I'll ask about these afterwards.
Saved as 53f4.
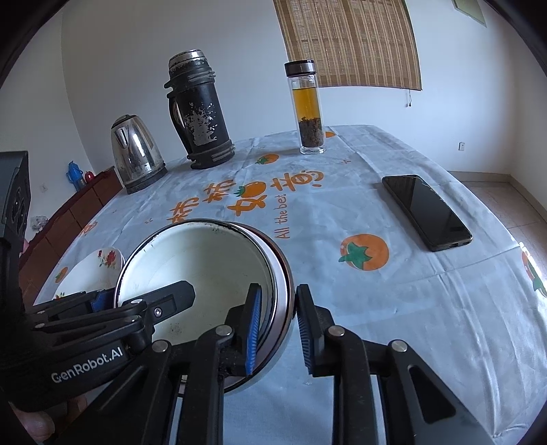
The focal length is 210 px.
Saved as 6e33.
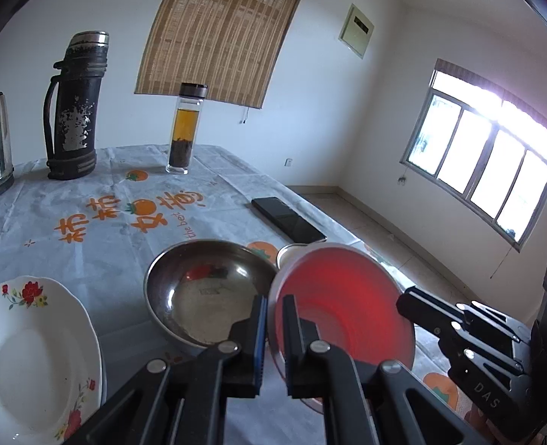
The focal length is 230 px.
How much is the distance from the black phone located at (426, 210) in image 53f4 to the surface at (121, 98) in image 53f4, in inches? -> 96.3
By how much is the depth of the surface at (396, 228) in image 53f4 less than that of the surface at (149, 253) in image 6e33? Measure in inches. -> 2.0
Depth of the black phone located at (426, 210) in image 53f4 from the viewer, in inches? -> 8.7
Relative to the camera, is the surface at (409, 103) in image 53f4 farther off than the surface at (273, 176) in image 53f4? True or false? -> True
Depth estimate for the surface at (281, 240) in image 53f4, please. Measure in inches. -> 9.5
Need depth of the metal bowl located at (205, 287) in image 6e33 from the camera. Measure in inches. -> 8.3
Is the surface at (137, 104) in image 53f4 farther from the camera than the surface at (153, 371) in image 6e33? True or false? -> True
